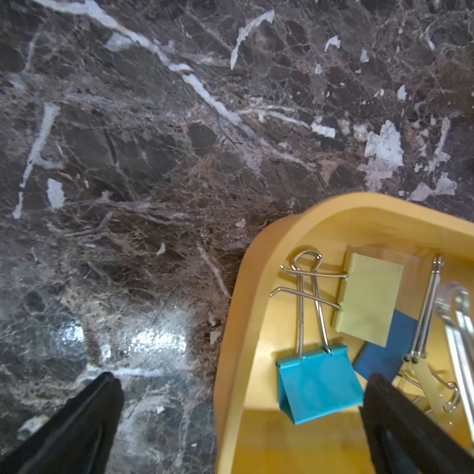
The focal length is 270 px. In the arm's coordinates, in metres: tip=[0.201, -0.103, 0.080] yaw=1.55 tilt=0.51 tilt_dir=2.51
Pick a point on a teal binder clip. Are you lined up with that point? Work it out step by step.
Teal binder clip: at (321, 384)
Spot straight below the gripper: (240, 382)
Gap right in the picture ≈ 0.067 m
Gap up in the picture ≈ -0.040 m
Picture right, in the arm's axes = (cos(yaw), sin(yaw)) = (cos(1.55), sin(1.55)) = (0.021, 1.000)
Picture up, in the arm's axes = (-sin(yaw), cos(yaw)) = (-1.000, 0.021)
Move = gap right · picture right + gap up · picture up = 0.067 · (0.021, 1.000) + (-0.040) · (-1.000, 0.021) = (0.041, 0.066) m
Goal = tip + move = (0.201, -0.103) + (0.041, 0.066) = (0.242, -0.037) m
Length of the move = √(0.041² + 0.066²) = 0.078 m
Lined up (within 0.02 m)? 0.078 ≥ 0.02, so no
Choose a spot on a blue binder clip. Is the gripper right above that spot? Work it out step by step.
Blue binder clip: at (388, 347)
Spot straight below the gripper: (240, 382)
Gap right in the picture ≈ 0.121 m
Gap up in the picture ≈ -0.026 m, ignoring height (the point only appears above the landing spot because of the viewpoint)
Picture right, in the arm's axes = (cos(yaw), sin(yaw)) = (cos(1.55), sin(1.55)) = (0.021, 1.000)
Picture up, in the arm's axes = (-sin(yaw), cos(yaw)) = (-1.000, 0.021)
Move = gap right · picture right + gap up · picture up = 0.121 · (0.021, 1.000) + (-0.026) · (-1.000, 0.021) = (0.029, 0.120) m
Goal = tip + move = (0.201, -0.103) + (0.029, 0.120) = (0.230, 0.017) m
Length of the move = √(0.029² + 0.120²) = 0.123 m
Lined up (within 0.02 m)? 0.123 ≥ 0.02, so no
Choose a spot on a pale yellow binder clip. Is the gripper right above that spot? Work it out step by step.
Pale yellow binder clip: at (368, 298)
Spot straight below the gripper: (240, 382)
Gap right in the picture ≈ 0.101 m
Gap up in the picture ≈ 0.008 m
Picture right, in the arm's axes = (cos(yaw), sin(yaw)) = (cos(1.55), sin(1.55)) = (0.021, 1.000)
Picture up, in the arm's axes = (-sin(yaw), cos(yaw)) = (-1.000, 0.021)
Move = gap right · picture right + gap up · picture up = 0.101 · (0.021, 1.000) + 0.008 · (-1.000, 0.021) = (-0.006, 0.101) m
Goal = tip + move = (0.201, -0.103) + (-0.006, 0.101) = (0.195, -0.002) m
Length of the move = √((-0.006)² + 0.101²) = 0.101 m
Lined up (within 0.02 m)? 0.101 ≥ 0.02, so no
